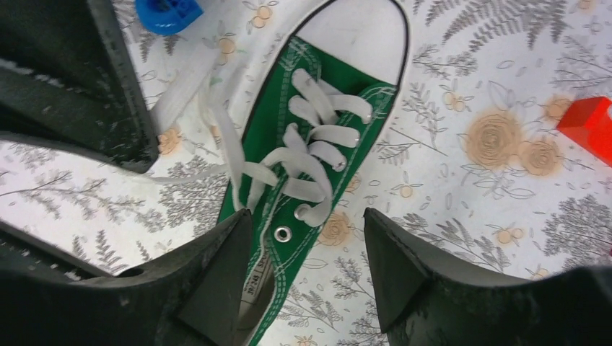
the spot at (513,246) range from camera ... 25.0 centimetres
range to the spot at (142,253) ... 24.2 centimetres
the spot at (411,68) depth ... 23.2 centimetres
